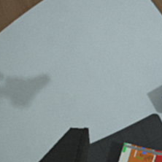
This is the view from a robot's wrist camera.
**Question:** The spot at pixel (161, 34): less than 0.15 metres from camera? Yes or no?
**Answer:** no

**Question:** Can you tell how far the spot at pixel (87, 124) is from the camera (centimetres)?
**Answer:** The depth is 30.4 centimetres.

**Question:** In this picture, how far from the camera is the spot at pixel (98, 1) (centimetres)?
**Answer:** Maybe 31.2 centimetres.

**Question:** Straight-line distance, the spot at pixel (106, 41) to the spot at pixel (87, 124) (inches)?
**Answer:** Just about 5.4 inches.

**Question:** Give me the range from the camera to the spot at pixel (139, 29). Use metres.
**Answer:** Somewhere near 0.291 metres.

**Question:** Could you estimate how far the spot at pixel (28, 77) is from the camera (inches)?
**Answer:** Its depth is about 13.2 inches.

